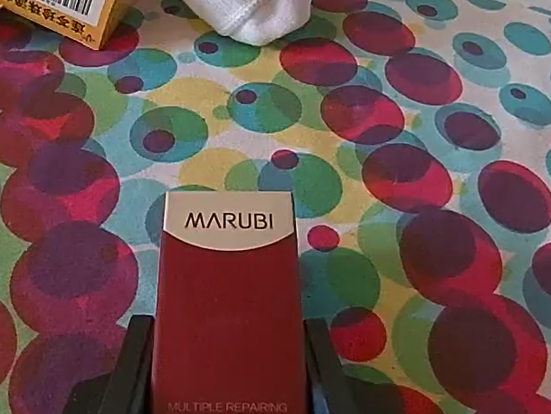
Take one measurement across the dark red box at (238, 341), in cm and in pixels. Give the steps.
Physical size ≈ 2.8 cm
Edges: (154, 341), (303, 341)
Size in pixels = 303 - 154 = 149 px
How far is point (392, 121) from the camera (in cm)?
18.0
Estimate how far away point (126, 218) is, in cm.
15.3
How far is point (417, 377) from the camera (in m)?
0.125
